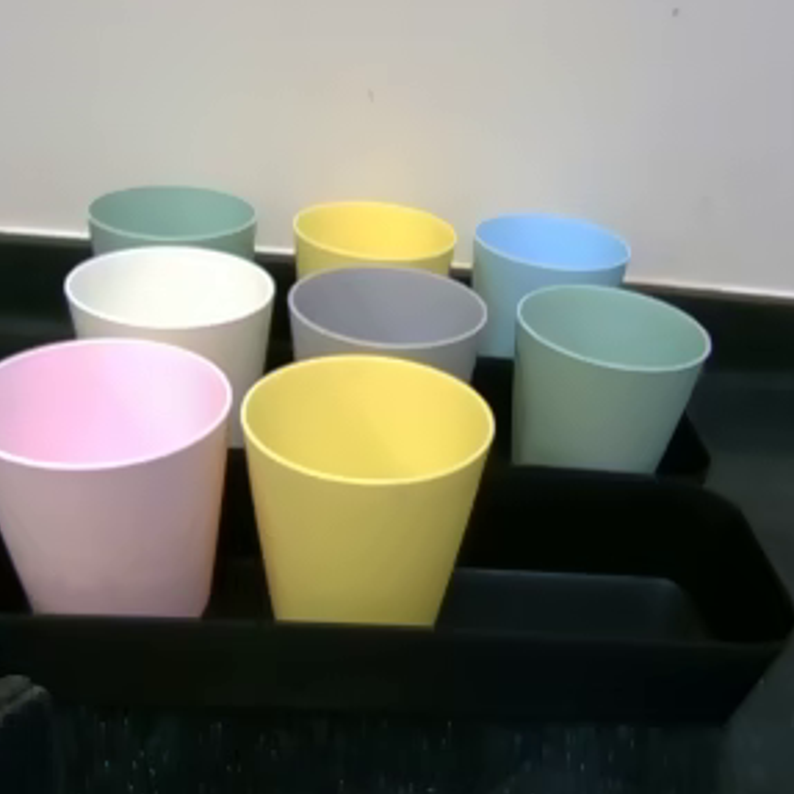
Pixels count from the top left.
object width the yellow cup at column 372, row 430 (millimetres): 62
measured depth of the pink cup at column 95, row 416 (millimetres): 290
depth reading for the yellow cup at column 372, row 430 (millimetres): 295
